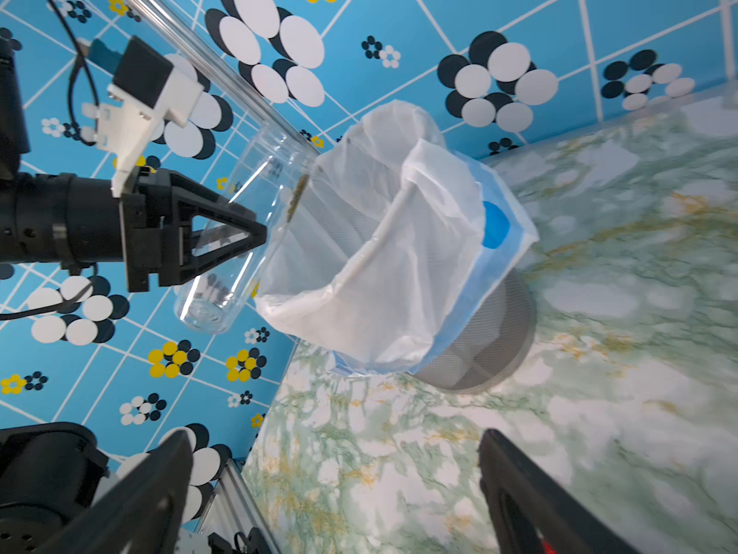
Input: Tell me the along-axis distance from the gripper's tips to the white bag located at 372,260. (in millimetres) Digits only.
Output: 136
Input: Does the extended centerline of the gripper come within 50 mm of the white bag located at 372,260?
Output: yes
